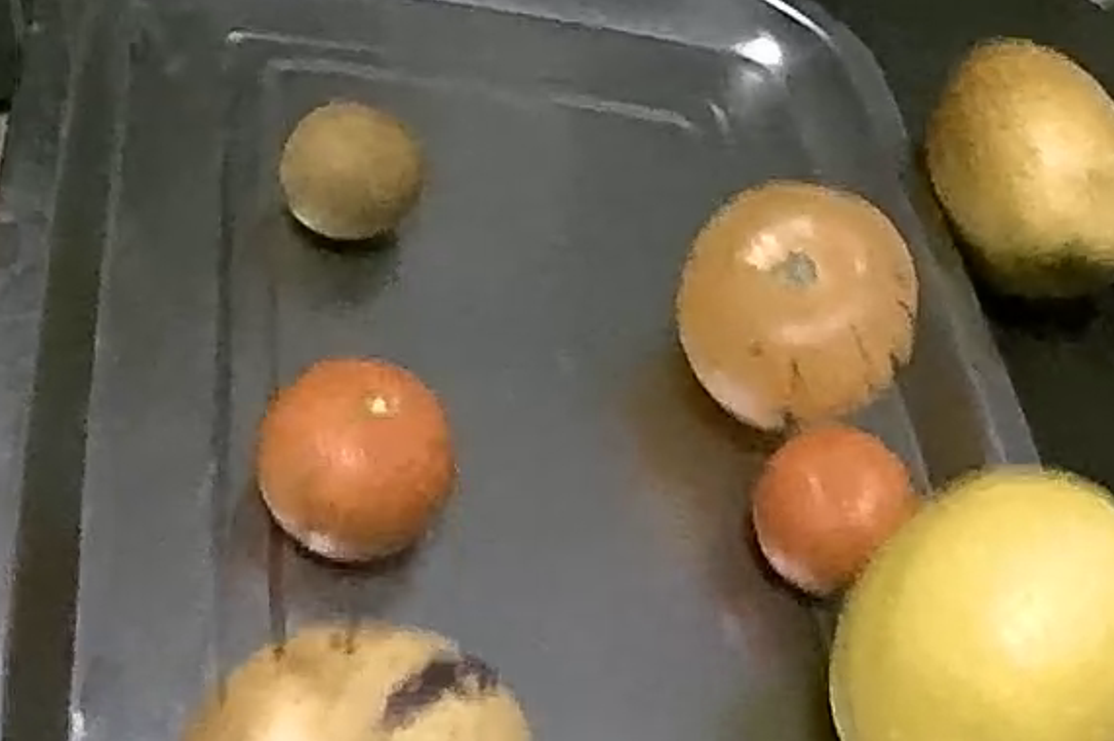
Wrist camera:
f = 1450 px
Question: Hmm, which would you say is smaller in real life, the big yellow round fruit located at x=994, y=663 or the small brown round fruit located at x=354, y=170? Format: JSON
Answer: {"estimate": "small brown round fruit"}

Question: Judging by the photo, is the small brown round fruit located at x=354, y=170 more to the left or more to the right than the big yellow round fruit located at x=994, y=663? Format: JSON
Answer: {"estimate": "left"}

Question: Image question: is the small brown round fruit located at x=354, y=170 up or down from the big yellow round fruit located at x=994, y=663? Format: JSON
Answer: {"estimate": "up"}

